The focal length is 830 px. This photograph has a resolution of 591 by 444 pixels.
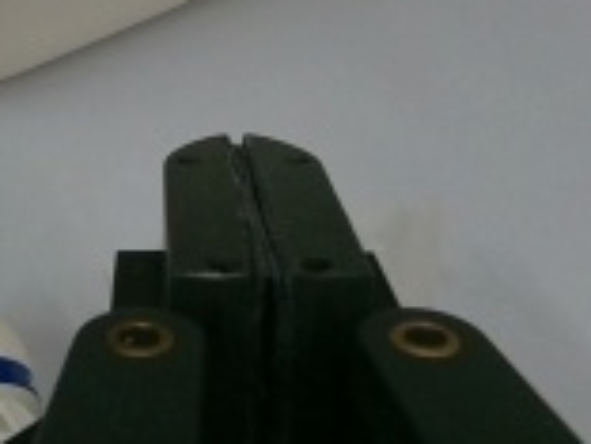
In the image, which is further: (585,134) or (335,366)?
(585,134)

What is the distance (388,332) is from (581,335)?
126mm

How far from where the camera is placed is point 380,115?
0.688 feet

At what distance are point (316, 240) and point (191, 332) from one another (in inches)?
0.68

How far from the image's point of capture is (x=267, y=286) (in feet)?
0.27

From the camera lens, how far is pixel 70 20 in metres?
0.19

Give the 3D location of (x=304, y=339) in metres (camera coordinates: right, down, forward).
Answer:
(0.001, 0.011, 0.079)

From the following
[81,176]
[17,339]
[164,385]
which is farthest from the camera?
[81,176]

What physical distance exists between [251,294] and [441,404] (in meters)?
0.02

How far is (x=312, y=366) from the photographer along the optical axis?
0.08 m

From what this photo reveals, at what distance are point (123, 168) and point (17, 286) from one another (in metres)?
0.04

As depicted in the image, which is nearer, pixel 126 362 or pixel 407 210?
pixel 126 362

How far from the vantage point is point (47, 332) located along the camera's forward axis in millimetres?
175

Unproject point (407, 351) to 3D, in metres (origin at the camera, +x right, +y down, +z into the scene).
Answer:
(0.009, 0.011, 0.073)

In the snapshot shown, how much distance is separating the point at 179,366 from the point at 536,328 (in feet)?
0.44

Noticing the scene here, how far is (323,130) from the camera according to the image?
0.21 m

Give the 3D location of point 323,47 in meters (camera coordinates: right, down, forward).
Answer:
(0.007, -0.046, 0.217)

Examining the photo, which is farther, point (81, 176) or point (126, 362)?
point (81, 176)

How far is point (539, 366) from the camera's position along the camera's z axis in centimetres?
18.5

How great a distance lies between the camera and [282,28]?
0.719ft

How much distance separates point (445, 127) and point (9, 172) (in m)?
0.11

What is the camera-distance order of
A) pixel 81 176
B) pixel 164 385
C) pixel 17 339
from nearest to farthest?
pixel 164 385 < pixel 17 339 < pixel 81 176

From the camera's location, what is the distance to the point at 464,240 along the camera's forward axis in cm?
19.6
